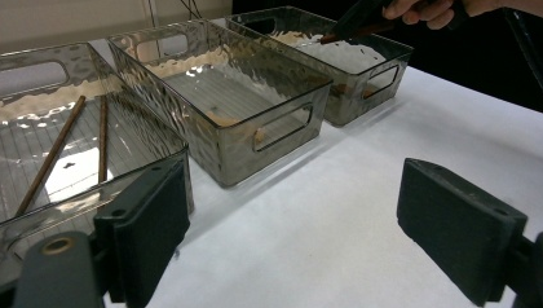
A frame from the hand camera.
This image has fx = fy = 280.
farther object (the surface at column 498, row 285 | the surface at column 195, row 42) = the surface at column 195, row 42
lens-to-surface at column 190, row 66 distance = 47 centimeters
distance camera to the surface at column 146, row 224 = 7 centimeters
camera depth of the surface at column 52, row 119 = 34 centimeters
the surface at column 224, row 293 depth from viewpoint = 21 centimeters
distance from camera to the surface at column 349, row 236 = 25 centimeters
line length the surface at column 52, row 119 to the surface at column 190, row 66 = 21 centimeters
